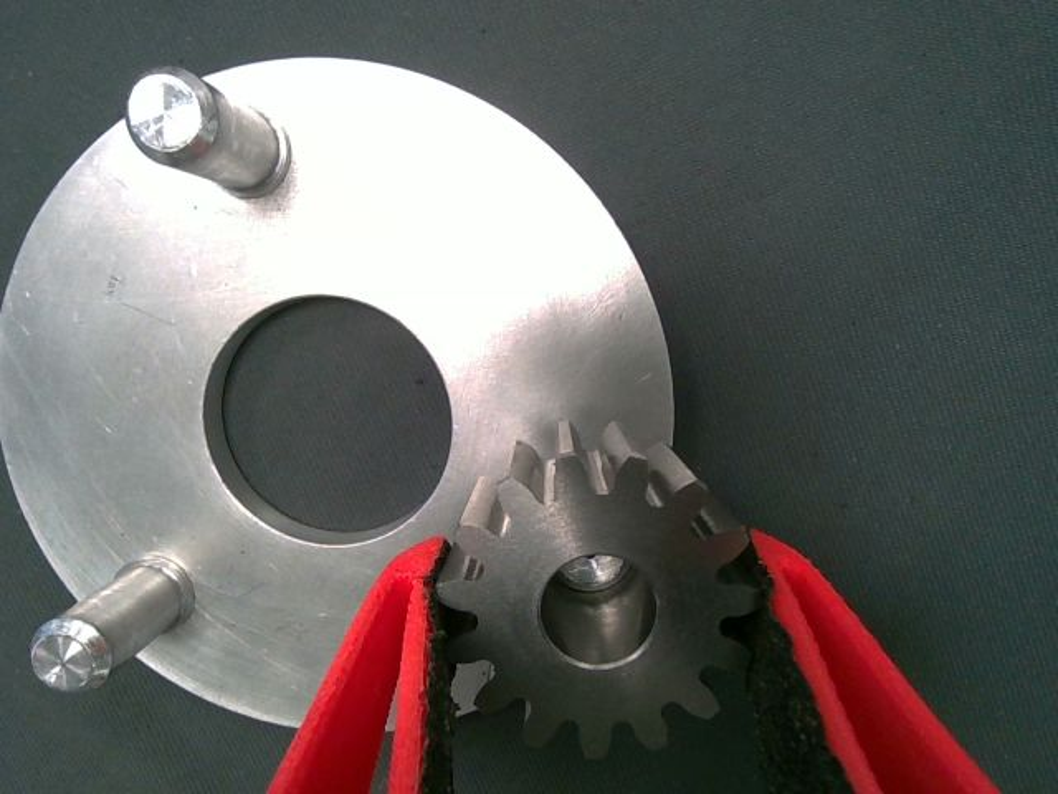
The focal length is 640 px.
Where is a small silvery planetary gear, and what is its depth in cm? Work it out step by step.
Pixel: (597, 619)
Endpoints: (534, 743), (666, 447)
Apparent span = √((666 − 534)² + (743 − 447)²) = 324 px
Physical span ≈ 4.4 cm
Depth = focal length × physical span / apparent span = 640 × 4.4 / 324 = 8.7 cm
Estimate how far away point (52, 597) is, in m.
0.140
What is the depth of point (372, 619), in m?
0.076
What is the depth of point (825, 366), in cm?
12.9
